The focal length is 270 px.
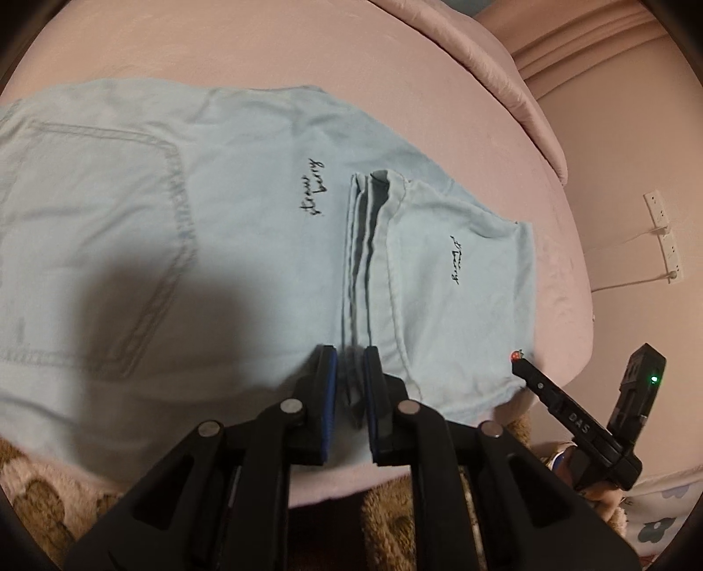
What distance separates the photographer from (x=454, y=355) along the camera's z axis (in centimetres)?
17.5

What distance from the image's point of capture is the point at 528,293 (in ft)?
0.765

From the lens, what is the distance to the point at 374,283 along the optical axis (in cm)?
14.5

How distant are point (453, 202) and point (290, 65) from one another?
0.176 metres

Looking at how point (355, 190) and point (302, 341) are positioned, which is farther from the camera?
point (355, 190)

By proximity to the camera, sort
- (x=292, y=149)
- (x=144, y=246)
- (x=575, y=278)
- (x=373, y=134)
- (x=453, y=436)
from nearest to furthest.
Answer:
(x=453, y=436), (x=144, y=246), (x=292, y=149), (x=373, y=134), (x=575, y=278)

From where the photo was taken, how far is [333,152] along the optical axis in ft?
0.521

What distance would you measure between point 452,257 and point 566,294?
1.302 feet

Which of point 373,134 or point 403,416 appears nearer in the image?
point 403,416

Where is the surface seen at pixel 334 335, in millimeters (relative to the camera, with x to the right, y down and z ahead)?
(-10, 23, 131)

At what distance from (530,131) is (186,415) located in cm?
93.7

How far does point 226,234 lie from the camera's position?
0.117 meters

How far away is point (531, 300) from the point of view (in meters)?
0.234

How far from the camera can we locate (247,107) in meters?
0.134

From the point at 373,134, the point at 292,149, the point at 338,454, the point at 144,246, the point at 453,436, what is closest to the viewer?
the point at 453,436

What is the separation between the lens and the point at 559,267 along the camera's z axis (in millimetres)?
401

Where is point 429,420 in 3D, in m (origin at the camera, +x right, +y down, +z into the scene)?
(0.022, 0.039, 0.071)

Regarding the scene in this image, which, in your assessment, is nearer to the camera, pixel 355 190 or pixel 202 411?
pixel 202 411

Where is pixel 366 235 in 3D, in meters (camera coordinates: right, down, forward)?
(0.007, -0.031, 0.153)

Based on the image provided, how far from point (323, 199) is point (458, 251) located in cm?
11.0

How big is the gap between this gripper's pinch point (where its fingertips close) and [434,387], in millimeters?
65

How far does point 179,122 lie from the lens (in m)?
0.111

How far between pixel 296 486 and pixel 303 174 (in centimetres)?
16.9

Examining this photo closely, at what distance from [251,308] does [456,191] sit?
0.197 metres

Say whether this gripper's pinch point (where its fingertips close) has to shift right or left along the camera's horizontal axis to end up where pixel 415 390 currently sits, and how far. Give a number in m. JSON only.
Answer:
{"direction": "right", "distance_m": 0.036}

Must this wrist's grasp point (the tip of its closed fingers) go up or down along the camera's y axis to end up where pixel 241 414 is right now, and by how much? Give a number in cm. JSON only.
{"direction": "down", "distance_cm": 2.1}

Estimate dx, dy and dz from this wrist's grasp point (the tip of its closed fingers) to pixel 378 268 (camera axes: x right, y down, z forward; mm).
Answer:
(14, -46, 18)
